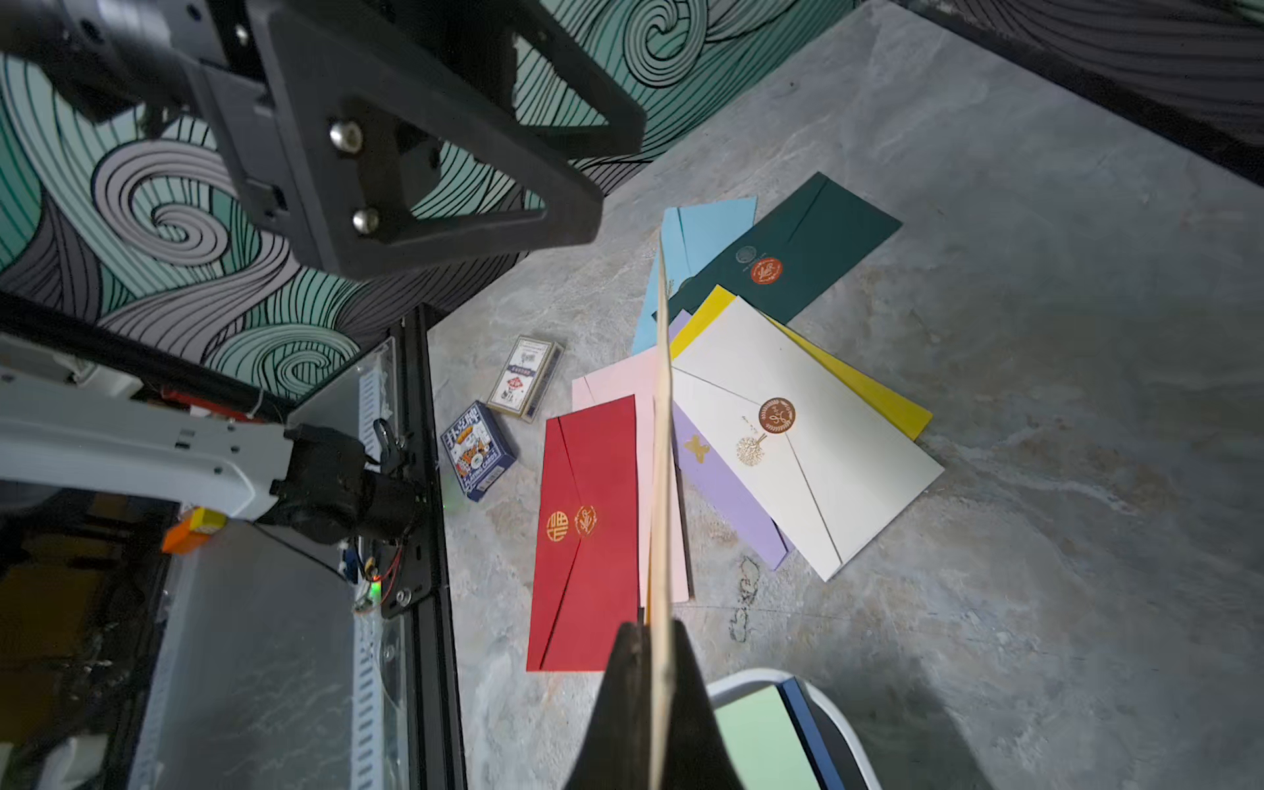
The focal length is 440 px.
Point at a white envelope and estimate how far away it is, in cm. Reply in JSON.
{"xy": [840, 473], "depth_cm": 33.2}
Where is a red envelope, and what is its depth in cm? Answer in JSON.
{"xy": [586, 599], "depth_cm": 37.8}
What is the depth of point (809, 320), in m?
0.394
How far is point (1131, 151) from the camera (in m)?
0.330
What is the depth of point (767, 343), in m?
0.395
